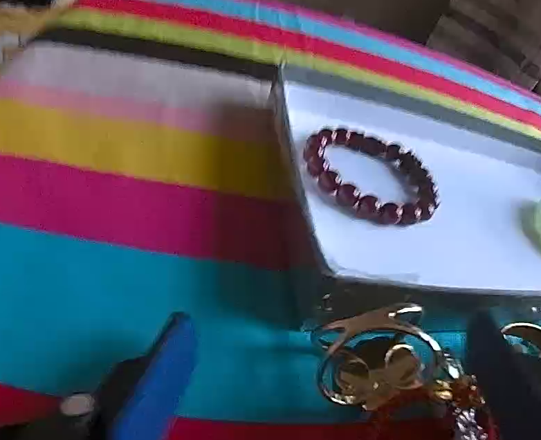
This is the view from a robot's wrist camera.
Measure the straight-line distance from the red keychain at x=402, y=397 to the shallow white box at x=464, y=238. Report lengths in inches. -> Somewhere around 5.0 in.
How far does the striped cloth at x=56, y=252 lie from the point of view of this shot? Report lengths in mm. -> The striped cloth at x=56, y=252 sits about 155 mm away.
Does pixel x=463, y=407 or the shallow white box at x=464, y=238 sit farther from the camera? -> The shallow white box at x=464, y=238 is deeper.
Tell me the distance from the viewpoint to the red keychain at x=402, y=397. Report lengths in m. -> The red keychain at x=402, y=397 sits about 0.131 m away.
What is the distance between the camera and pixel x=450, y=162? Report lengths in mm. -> 292 mm, roughly.
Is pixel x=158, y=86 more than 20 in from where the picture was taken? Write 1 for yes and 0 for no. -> 0
